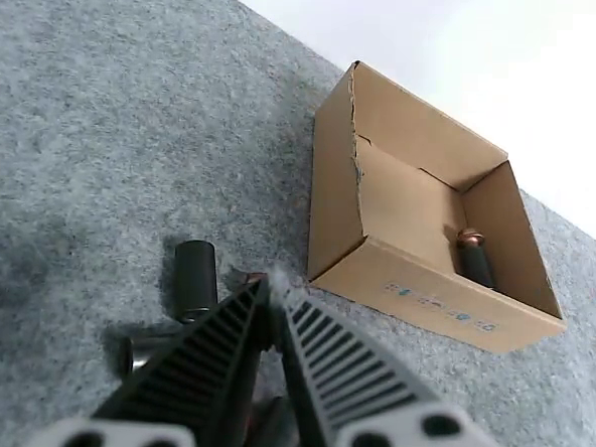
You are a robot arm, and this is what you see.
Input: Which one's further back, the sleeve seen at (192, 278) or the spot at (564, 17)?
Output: the spot at (564, 17)
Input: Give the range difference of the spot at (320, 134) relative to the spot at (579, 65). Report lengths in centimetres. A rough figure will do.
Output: -6 centimetres
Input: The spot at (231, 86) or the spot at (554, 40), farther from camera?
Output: the spot at (554, 40)
